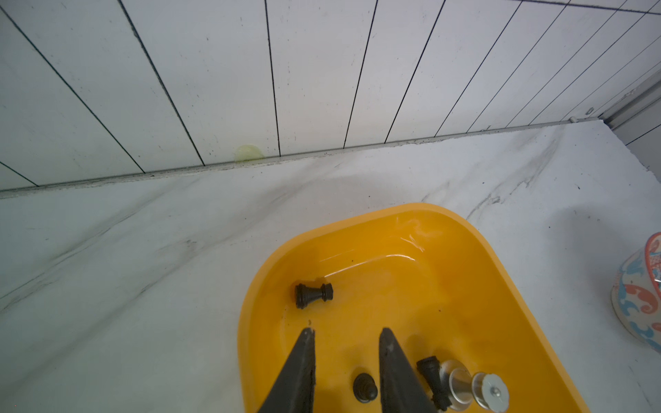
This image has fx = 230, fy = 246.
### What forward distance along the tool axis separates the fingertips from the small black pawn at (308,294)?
5.9 centimetres

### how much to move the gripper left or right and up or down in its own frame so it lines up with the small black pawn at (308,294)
left by 2.4 centimetres / down by 3.9 centimetres

